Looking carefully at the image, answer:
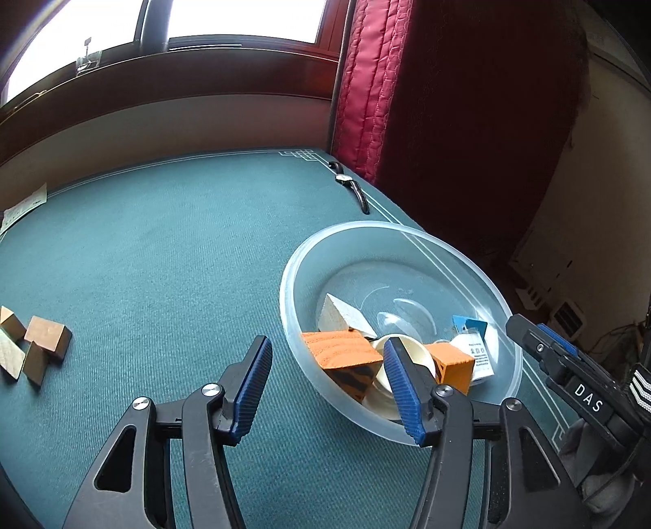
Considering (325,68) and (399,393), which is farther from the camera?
(325,68)

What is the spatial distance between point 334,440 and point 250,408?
9.0cm

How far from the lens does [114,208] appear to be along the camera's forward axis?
0.834ft

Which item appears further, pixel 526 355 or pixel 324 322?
pixel 526 355

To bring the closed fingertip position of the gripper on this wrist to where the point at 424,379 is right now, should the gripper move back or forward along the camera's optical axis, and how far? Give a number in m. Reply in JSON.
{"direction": "back", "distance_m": 0.047}

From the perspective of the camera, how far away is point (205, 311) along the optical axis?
0.187 metres

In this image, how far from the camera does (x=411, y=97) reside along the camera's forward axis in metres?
0.336

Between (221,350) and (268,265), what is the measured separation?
0.326ft

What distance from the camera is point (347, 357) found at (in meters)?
0.138

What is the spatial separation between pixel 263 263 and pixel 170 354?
0.124 meters

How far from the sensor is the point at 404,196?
18.98 inches

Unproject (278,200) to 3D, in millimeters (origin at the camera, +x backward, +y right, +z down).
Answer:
(-334, -65, -106)

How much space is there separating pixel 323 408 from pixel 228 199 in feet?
0.931

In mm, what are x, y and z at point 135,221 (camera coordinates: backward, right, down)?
(-245, -241, -69)

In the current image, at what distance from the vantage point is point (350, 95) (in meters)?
0.414

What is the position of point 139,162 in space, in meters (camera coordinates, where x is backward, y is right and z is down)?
(-0.364, -0.377, -0.229)

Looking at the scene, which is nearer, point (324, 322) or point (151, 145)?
point (324, 322)

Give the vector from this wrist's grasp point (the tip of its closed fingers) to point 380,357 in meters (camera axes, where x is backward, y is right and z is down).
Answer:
(-0.008, 0.032, 0.013)

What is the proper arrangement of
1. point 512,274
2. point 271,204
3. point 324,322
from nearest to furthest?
point 324,322 → point 271,204 → point 512,274

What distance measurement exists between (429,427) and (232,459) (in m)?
0.121

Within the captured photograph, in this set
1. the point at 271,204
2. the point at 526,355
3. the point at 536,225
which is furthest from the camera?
the point at 536,225

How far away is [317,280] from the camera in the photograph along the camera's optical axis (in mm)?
230

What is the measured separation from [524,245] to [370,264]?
2007 millimetres

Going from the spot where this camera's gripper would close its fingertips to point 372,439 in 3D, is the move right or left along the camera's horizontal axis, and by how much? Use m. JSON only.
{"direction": "right", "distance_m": 0.032}

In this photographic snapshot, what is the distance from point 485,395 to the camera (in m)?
0.166

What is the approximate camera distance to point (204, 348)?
0.164 m

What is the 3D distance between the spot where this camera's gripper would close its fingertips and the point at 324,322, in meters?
0.061
